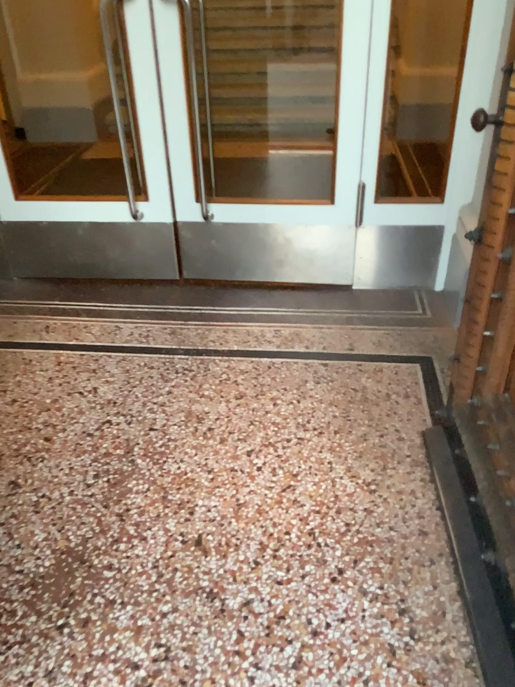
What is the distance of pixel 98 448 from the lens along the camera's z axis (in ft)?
6.62

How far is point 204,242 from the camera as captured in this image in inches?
113

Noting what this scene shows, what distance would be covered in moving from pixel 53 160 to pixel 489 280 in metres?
4.11

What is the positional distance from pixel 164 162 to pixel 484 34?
139 cm

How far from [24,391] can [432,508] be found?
1523mm

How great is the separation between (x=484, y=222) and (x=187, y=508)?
1.15m

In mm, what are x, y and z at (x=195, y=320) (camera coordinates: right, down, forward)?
(-275, -105, 2685)

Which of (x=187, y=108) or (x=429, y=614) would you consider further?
(x=187, y=108)

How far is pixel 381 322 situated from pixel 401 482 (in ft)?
3.09

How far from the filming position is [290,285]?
2910 mm

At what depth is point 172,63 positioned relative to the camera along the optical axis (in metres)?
2.43

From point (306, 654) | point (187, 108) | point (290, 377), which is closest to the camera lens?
point (306, 654)

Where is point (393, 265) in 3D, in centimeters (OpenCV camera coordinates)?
(63, -36, 282)

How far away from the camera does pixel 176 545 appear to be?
169 centimetres

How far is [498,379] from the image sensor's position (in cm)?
151

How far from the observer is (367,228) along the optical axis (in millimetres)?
2727

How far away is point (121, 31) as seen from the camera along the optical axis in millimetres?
2372

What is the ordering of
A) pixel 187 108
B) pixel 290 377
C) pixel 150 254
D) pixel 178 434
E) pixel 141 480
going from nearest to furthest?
pixel 141 480, pixel 178 434, pixel 290 377, pixel 187 108, pixel 150 254

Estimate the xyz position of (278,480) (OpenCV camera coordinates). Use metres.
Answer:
(0.07, 0.43, 1.88)

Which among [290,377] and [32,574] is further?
[290,377]

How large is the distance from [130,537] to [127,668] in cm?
38

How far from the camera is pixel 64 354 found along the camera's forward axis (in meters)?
2.49

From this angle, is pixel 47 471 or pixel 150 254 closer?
pixel 47 471
